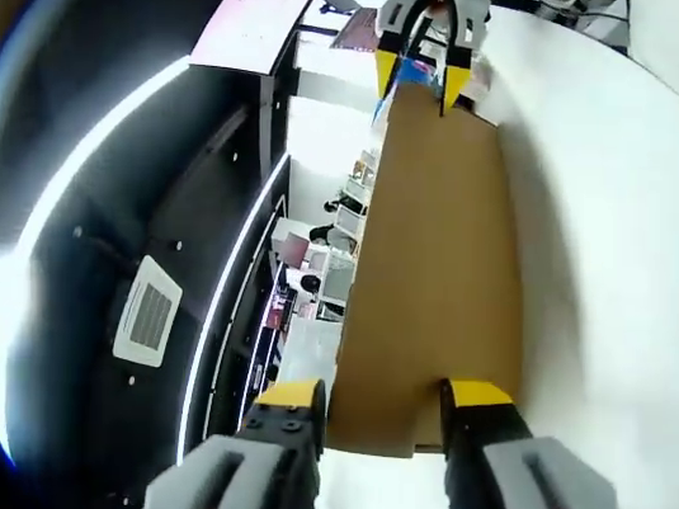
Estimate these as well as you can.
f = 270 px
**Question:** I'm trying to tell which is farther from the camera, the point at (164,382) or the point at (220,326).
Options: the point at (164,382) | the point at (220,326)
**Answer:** the point at (220,326)

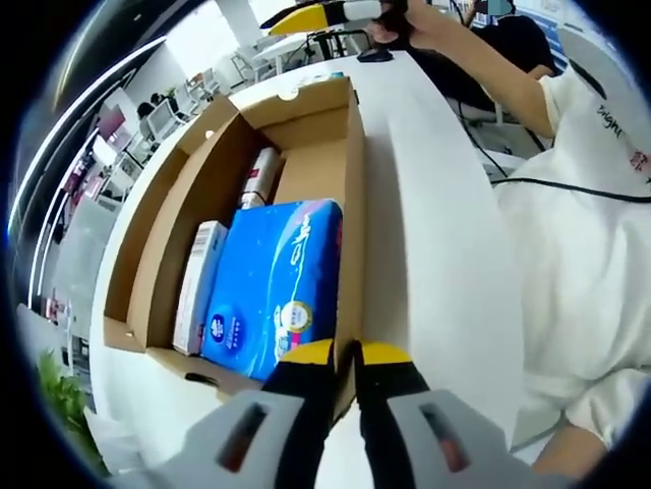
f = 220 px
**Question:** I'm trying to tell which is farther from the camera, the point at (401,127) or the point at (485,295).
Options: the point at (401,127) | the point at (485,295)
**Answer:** the point at (401,127)

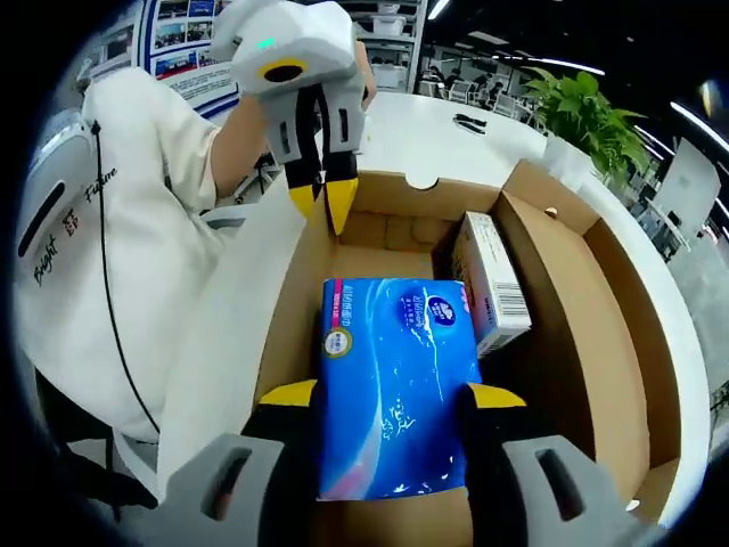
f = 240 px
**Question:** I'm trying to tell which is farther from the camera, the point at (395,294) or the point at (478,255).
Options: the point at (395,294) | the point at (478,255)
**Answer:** the point at (478,255)

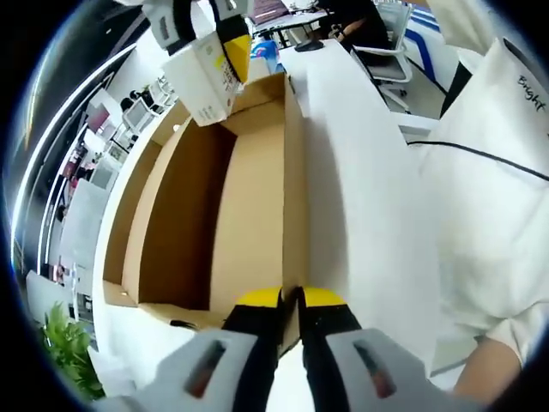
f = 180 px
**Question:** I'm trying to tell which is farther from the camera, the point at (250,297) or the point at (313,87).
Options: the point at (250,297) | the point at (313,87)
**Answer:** the point at (313,87)

